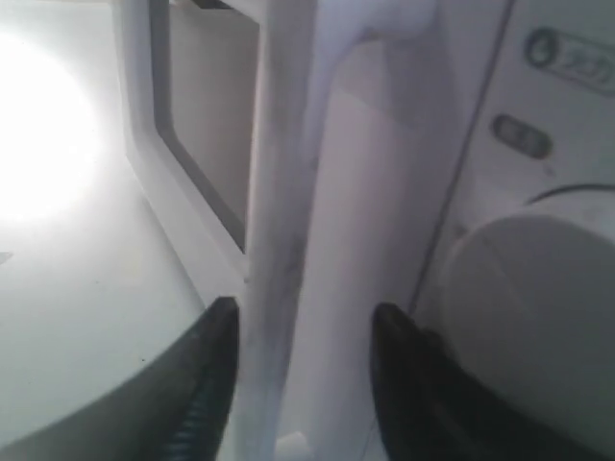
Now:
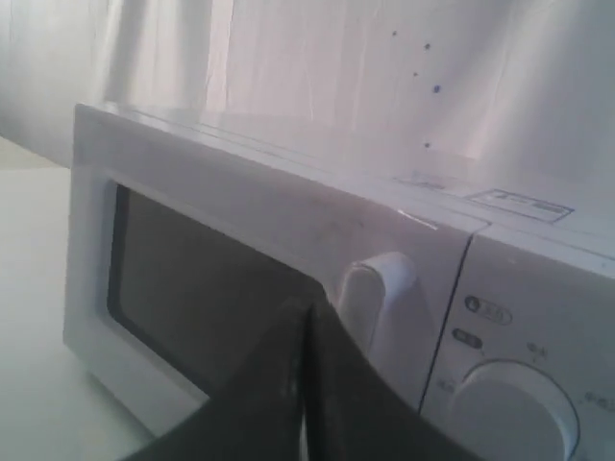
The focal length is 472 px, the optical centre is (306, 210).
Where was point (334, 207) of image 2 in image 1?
out of view
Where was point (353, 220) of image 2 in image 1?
out of view
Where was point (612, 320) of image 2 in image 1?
out of view
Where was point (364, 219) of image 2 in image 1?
out of view
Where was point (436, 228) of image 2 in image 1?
out of view
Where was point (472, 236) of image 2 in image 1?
out of view
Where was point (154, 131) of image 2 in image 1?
out of view
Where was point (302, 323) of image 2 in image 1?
on the gripper
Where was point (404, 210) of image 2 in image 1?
out of view
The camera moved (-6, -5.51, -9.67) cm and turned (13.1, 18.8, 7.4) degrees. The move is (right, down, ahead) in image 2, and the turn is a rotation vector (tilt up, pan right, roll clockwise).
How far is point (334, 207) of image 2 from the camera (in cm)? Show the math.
Match in image 1: out of view, so can't triangulate
Depth by eye ≈ 23.1 cm
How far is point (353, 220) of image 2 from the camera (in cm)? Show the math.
Match in image 1: out of view, so can't triangulate
Depth by eye ≈ 22.5 cm
